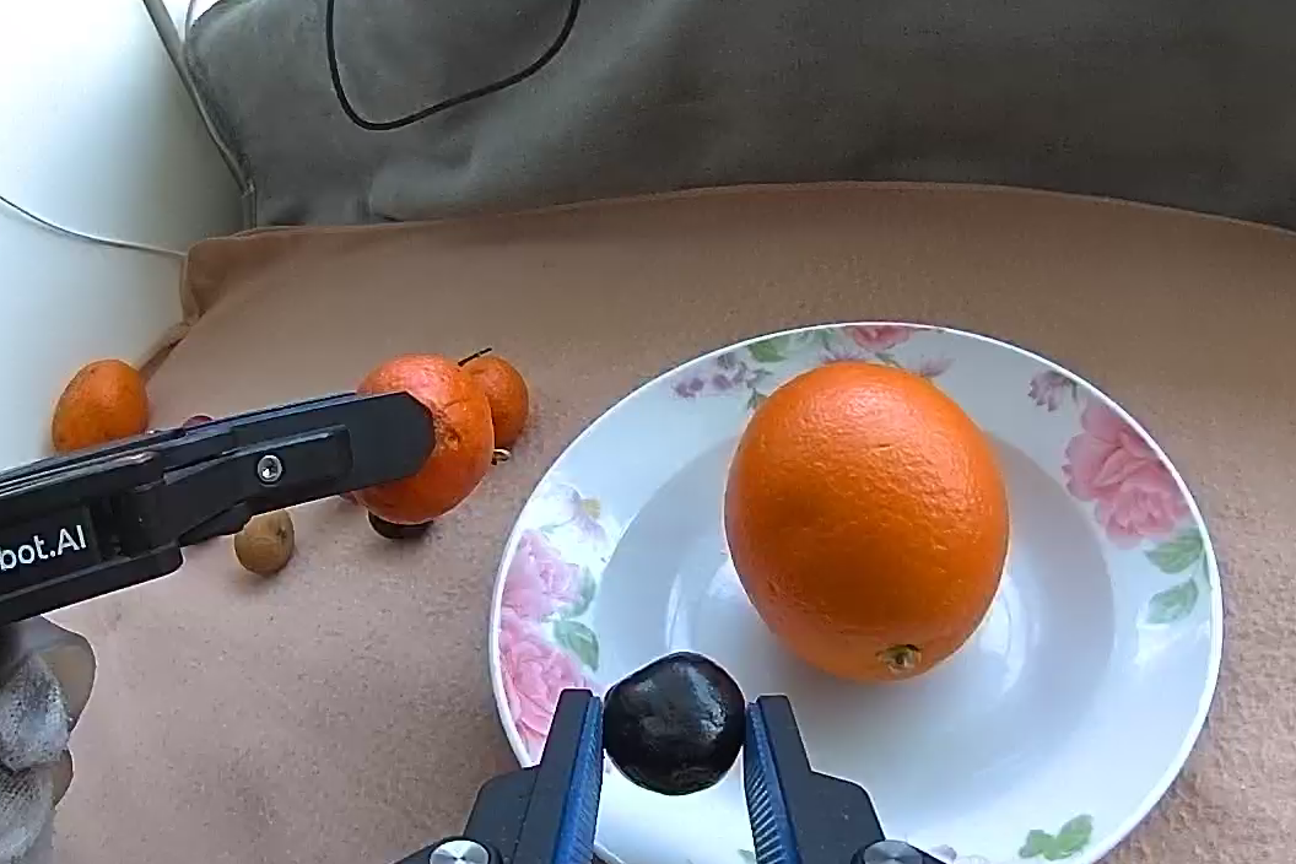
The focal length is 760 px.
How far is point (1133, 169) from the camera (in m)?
0.254
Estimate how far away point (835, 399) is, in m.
0.158
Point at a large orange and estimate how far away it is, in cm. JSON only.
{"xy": [867, 495], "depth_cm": 14.4}
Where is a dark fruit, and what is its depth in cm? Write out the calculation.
Location: (675, 716)
Opposite edges: (612, 760), (741, 692)
Apparent size = √((741 - 612)² + (760 - 692)²) = 146 px
True size ≈ 2.2 cm
Distance from the camera = focal length × true size / apparent size = 760 × 2.2 / 146 = 11.5 cm
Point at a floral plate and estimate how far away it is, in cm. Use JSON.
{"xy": [1016, 760], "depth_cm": 14.6}
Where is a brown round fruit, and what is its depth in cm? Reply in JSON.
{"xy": [266, 544], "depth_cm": 26.3}
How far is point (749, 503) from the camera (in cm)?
16.4
